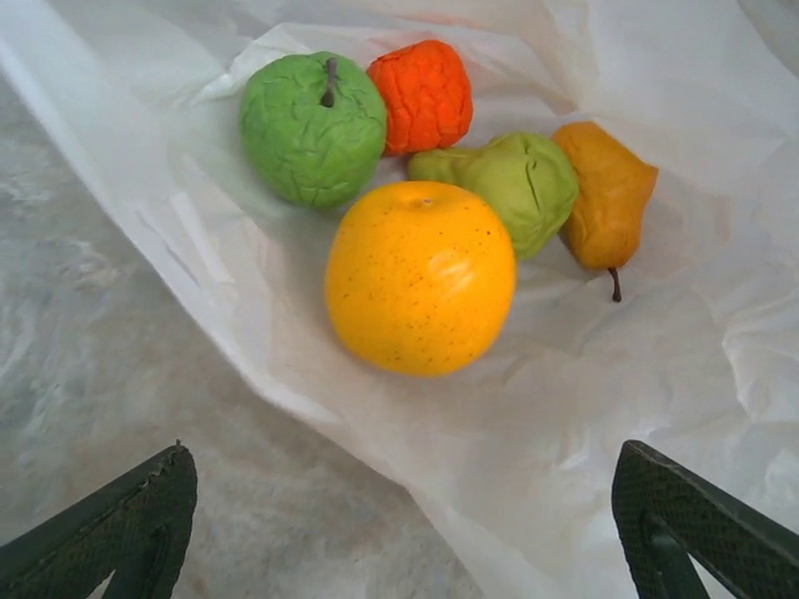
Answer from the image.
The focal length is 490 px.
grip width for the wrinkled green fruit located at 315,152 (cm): 6.3
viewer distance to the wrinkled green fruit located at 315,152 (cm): 20.2
